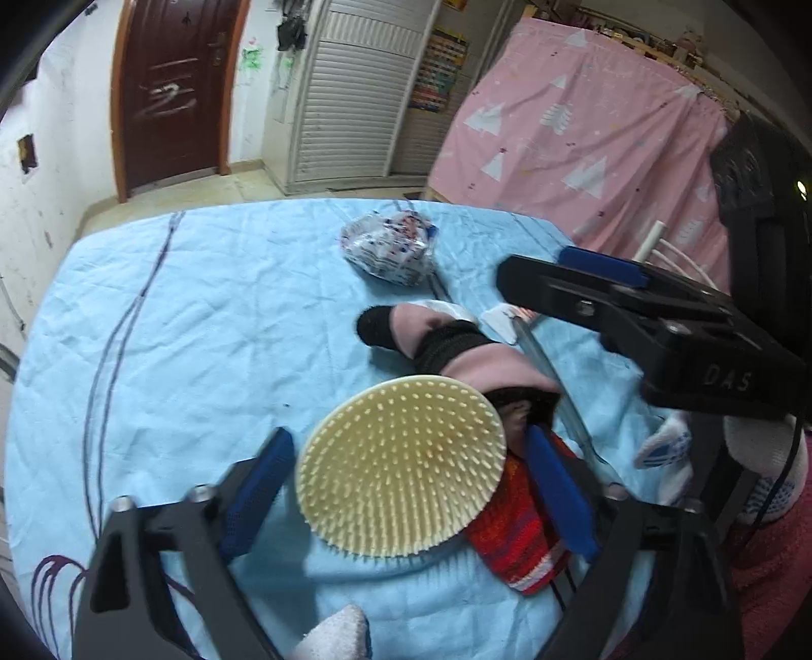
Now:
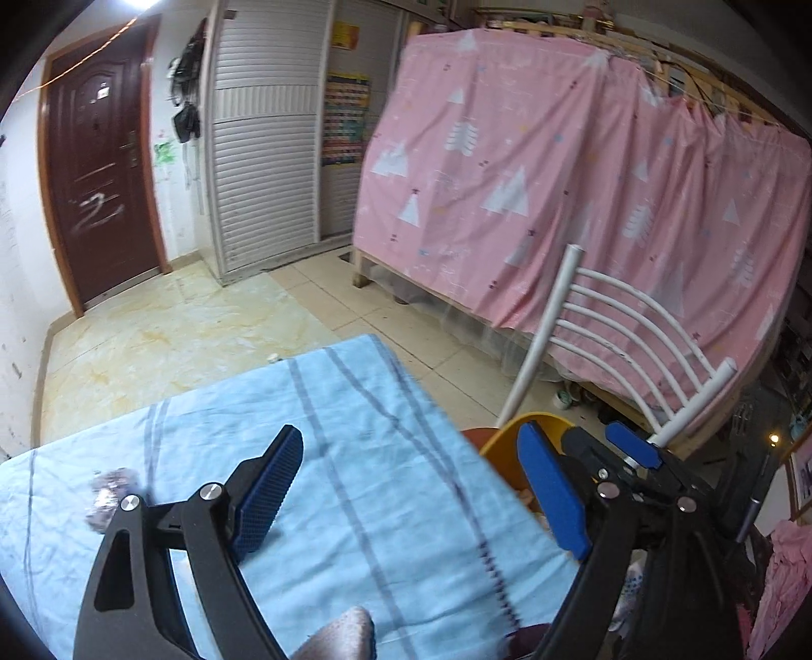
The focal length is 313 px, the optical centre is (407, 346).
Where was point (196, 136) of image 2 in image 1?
[296, 48]
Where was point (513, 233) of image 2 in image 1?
[585, 210]
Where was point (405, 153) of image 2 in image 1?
[500, 115]
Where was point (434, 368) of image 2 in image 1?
hidden
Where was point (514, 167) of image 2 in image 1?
[598, 155]
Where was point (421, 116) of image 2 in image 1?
[523, 88]
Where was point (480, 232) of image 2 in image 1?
[555, 201]
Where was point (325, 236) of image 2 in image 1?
[393, 172]
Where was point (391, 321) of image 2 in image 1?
hidden
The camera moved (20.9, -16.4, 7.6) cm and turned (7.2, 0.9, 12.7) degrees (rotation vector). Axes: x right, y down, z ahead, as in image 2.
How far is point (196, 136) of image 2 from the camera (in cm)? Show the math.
In image 1: (296, 48)
Lens distortion: too large to triangulate
Estimated depth ≈ 109.6 cm
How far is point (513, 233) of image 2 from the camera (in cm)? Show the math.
In image 1: (585, 210)
Lens distortion: too large to triangulate
Estimated depth ≈ 112.1 cm
